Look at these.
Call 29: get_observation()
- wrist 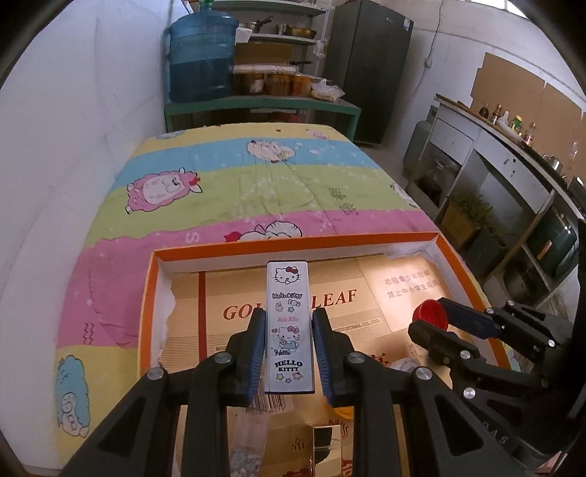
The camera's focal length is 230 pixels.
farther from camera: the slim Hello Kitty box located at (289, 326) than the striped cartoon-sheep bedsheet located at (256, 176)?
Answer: No
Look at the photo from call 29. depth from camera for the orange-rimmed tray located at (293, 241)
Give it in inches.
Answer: The orange-rimmed tray located at (293, 241) is at a depth of 7 in.
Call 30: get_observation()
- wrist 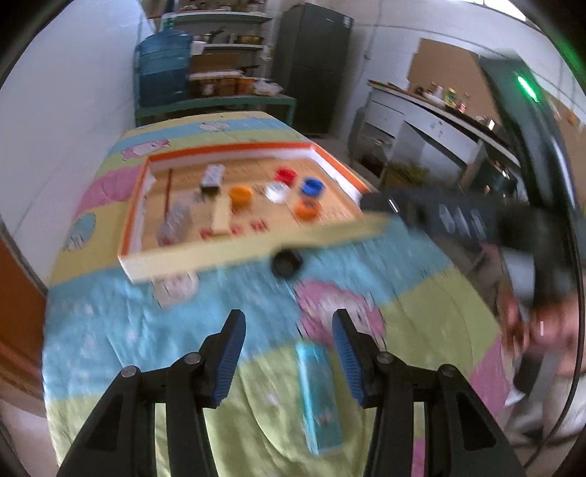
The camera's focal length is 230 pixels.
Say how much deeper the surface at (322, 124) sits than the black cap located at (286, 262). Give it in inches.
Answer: The camera's distance to the surface at (322, 124) is greater than its distance to the black cap located at (286, 262) by 75 in.
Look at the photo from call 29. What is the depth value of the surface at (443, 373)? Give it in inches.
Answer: The depth of the surface at (443, 373) is 6 in.
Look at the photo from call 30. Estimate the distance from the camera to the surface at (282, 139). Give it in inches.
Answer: The depth of the surface at (282, 139) is 18 in.
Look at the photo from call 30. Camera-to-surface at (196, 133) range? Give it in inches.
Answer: In camera coordinates, the surface at (196, 133) has a depth of 18 in.
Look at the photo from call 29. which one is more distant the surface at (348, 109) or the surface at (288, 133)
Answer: Of the surface at (348, 109) and the surface at (288, 133), the more remote from the camera is the surface at (348, 109).
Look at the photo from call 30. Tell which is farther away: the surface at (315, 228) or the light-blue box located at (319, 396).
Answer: Of the pair the surface at (315, 228) and the light-blue box located at (319, 396), the one farther out is the surface at (315, 228).
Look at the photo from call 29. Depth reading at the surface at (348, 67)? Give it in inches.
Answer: Relative to the camera, the surface at (348, 67) sits at a depth of 50 in.
